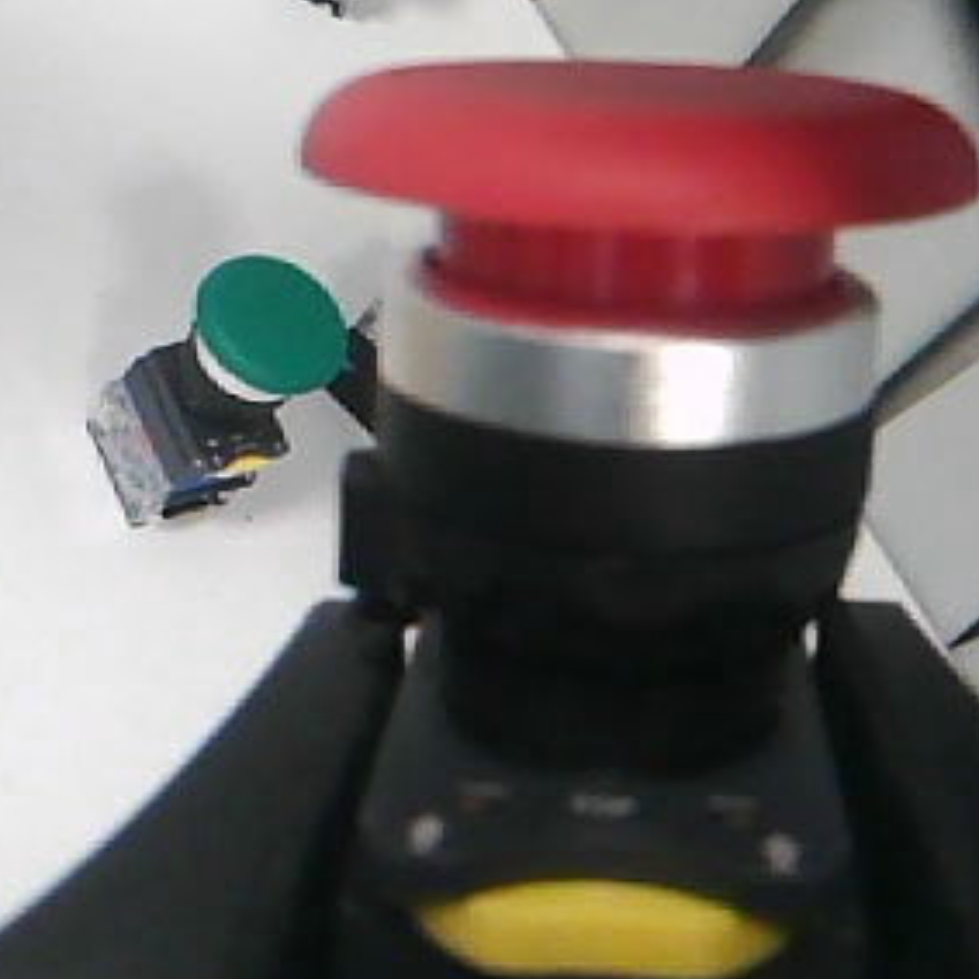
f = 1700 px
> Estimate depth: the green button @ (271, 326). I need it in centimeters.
approx. 41.0 cm
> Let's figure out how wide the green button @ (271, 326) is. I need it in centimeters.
approx. 3.8 cm
